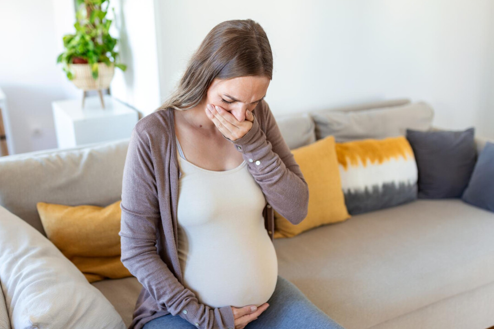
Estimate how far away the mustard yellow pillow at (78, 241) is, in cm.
149.4
